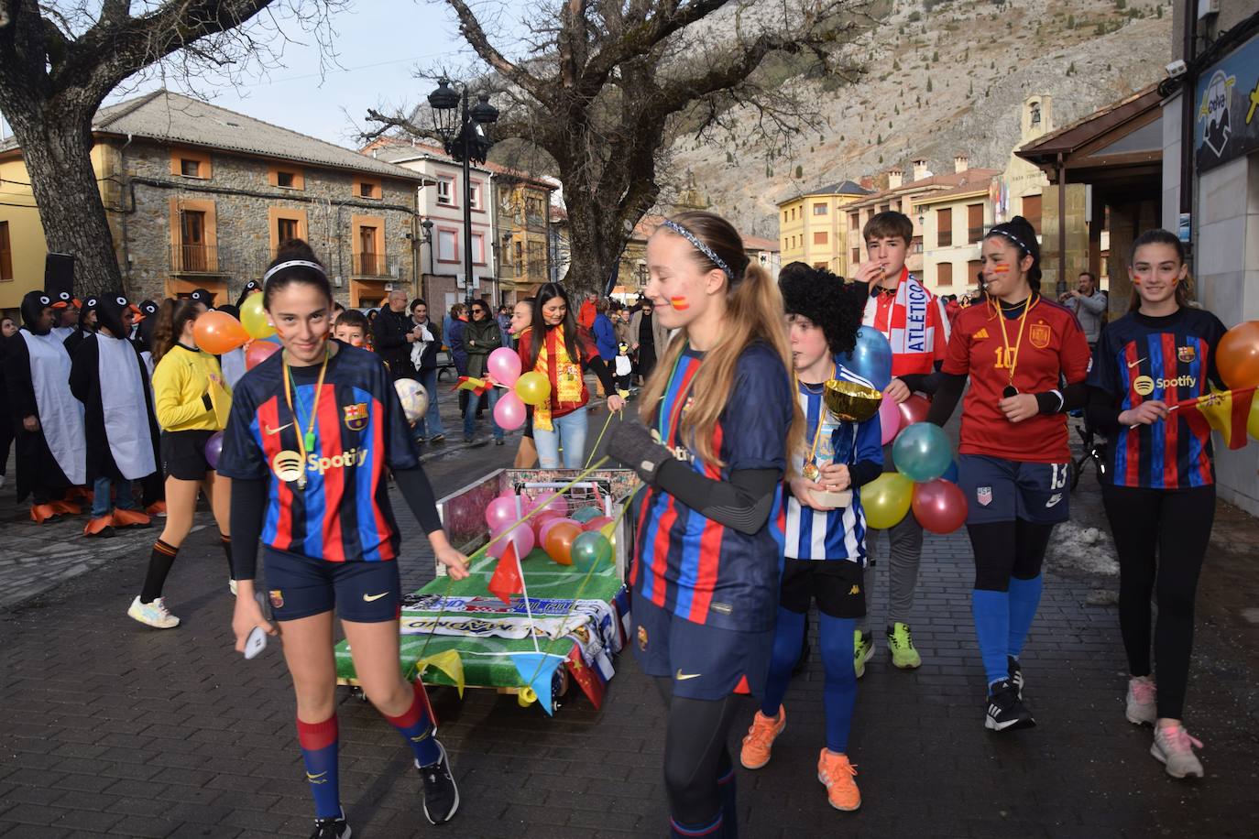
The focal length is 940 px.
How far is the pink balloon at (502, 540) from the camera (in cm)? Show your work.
Endpoints: (489, 543), (535, 543)
Actual size ≈ 31.3 cm
Size in the image = 535 - 489 = 46 px
Distance from the camera = focal length × actual size / size in the image = 940 × 31.3 / 46 = 639.6 cm
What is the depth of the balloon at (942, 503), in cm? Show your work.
Endpoints: (941, 478), (941, 535)
Actual size ≈ 25.2 cm
Size in the image = 535 - 478 = 57 px
Distance from the camera = focal length × actual size / size in the image = 940 × 25.2 / 57 = 415.6 cm
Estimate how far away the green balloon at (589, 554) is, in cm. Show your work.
Endpoints: (570, 552), (612, 552)
Actual size ≈ 26.1 cm
Size in the image = 612 - 570 = 42 px
Distance from the camera = focal length × actual size / size in the image = 940 × 26.1 / 42 = 584.1 cm
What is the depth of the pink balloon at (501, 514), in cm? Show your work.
Endpoints: (503, 494), (503, 530)
Actual size ≈ 24.7 cm
Size in the image = 530 - 494 = 36 px
Distance from the camera = focal length × actual size / size in the image = 940 × 24.7 / 36 = 644.9 cm
